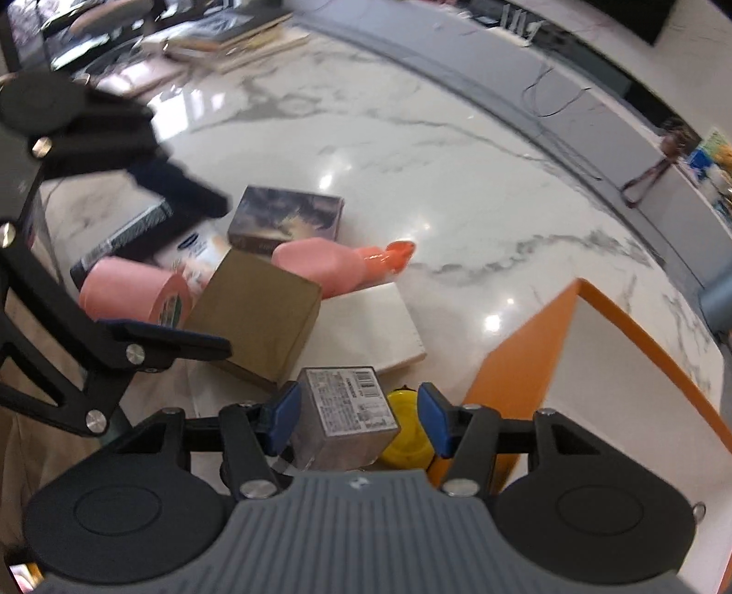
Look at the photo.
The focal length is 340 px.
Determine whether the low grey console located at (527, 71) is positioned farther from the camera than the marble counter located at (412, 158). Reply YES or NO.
YES
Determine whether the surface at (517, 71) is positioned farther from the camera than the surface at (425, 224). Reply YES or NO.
YES
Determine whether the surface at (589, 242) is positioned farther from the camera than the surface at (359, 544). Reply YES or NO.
YES
